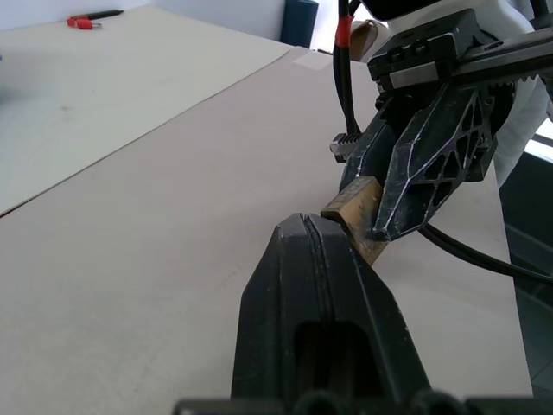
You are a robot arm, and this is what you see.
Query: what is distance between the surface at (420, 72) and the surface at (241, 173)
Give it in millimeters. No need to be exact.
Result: ~227 mm
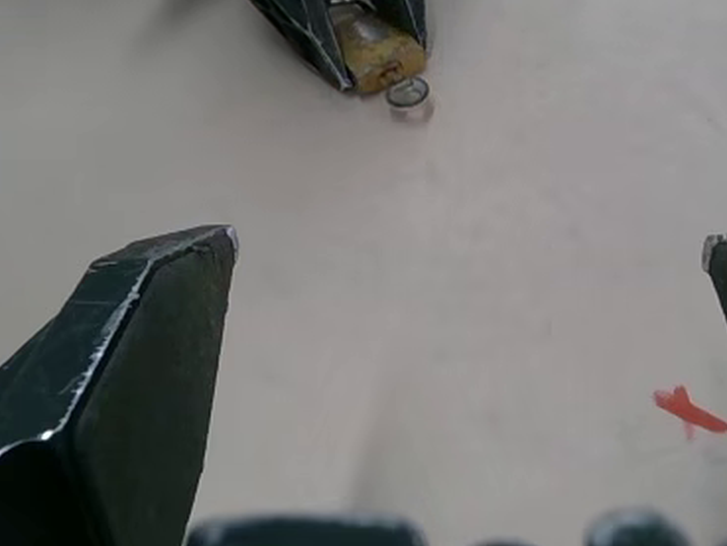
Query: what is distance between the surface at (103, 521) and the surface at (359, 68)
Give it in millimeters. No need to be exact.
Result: ~176 mm
